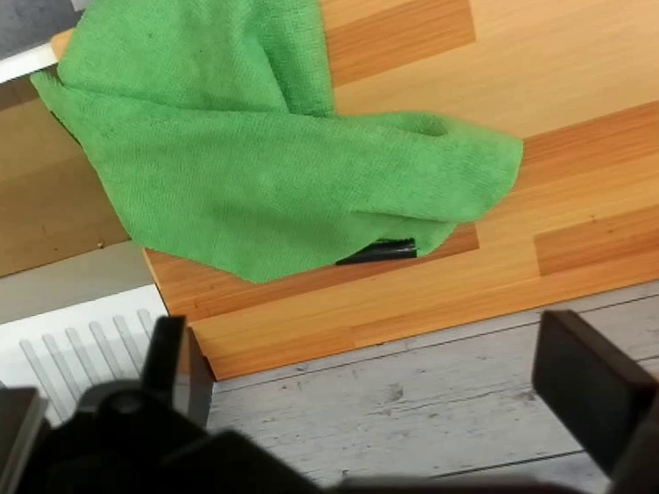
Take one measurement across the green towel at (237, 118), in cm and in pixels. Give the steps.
True size ≈ 21.4 cm
Edge pixels: (91, 1), (385, 237)
Size in pixels = √((385 - 91)² + (237 - 1)²) = 377 px
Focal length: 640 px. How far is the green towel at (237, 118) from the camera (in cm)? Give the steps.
Distance from the camera = focal length × true size / size in pixels = 640 × 21.4 / 377 = 36.3 cm
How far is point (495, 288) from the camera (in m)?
0.420
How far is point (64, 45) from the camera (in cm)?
37.5
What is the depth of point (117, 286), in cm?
45.7
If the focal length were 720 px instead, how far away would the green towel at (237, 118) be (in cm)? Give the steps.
Distance from the camera = focal length × true size / size in pixels = 720 × 21.4 / 377 = 40.9 cm
